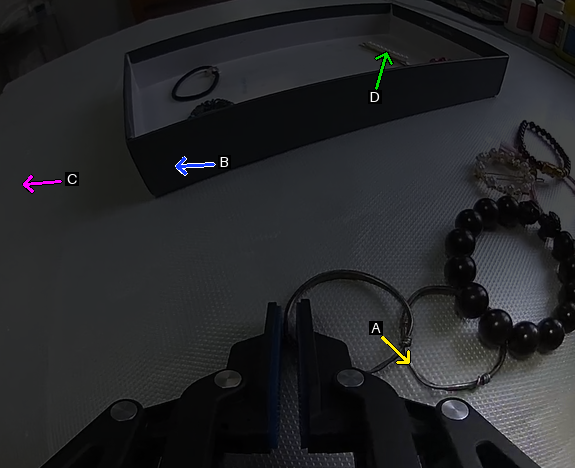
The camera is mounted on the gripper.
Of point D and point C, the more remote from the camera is point D.
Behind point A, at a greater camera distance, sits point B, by 2.2 inches.
